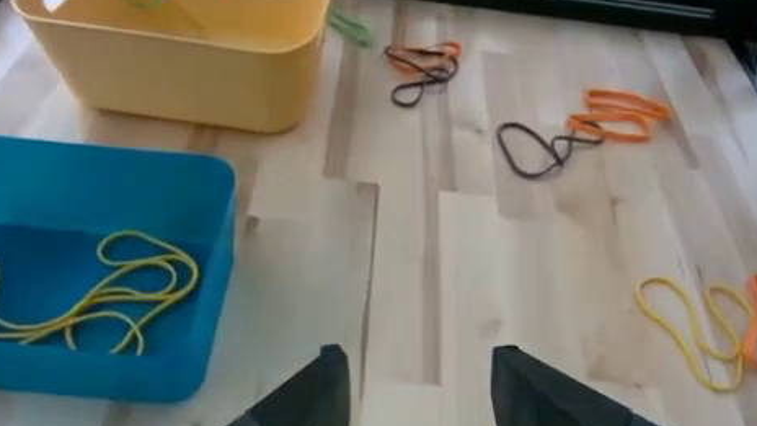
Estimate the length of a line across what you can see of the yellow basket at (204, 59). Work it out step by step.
True size ≈ 18.5 cm
Edge pixels: (48, 54), (318, 54)
Size in the image = 318 - 48 = 270 px
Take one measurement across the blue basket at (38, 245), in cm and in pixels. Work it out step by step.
True size ≈ 13.3 cm
Edge pixels: (26, 390), (47, 143)
Size in the image = √((47 - 26)² + (390 - 143)²) = 248 px
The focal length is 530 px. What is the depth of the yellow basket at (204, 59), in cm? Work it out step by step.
Distance from the camera = focal length · true size / size in the image = 530 · 18.5 / 270 = 36.3 cm
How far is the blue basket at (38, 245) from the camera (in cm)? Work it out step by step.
Distance from the camera = focal length · true size / size in the image = 530 · 13.3 / 248 = 28.4 cm
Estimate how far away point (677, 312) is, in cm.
34.4
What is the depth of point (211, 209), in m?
0.316
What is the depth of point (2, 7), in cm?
46.9
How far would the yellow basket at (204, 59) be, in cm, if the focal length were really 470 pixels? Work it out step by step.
Distance from the camera = focal length · true size / size in the image = 470 · 18.5 / 270 = 32.2 cm
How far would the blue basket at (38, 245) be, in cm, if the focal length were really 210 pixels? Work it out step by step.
Distance from the camera = focal length · true size / size in the image = 210 · 13.3 / 248 = 11.3 cm
